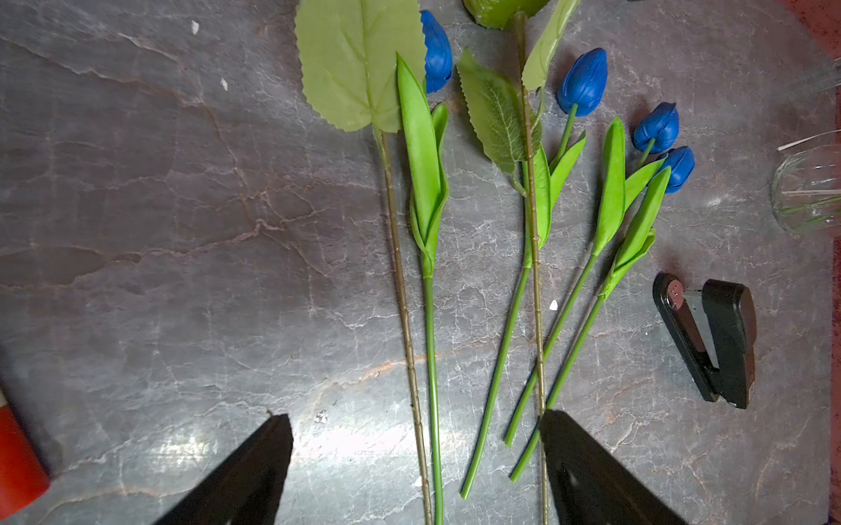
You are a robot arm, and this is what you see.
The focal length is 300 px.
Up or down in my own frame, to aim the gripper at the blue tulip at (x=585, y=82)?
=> For pointing at the blue tulip at (x=585, y=82), the required vertical shift in the end effector's frame is up.
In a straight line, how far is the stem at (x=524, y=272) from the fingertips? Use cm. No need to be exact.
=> The gap between the jaw tips and the stem at (x=524, y=272) is about 16 centimeters.
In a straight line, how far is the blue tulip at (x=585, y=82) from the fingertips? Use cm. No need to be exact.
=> The gap between the jaw tips and the blue tulip at (x=585, y=82) is about 26 centimeters.
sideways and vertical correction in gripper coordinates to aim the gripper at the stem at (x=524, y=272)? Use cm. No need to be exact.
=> To center the stem at (x=524, y=272) on the tool axis, the gripper moves 8 centimeters to the right and 2 centimeters down.
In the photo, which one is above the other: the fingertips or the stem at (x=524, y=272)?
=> The stem at (x=524, y=272) appears above the fingertips in the photo.
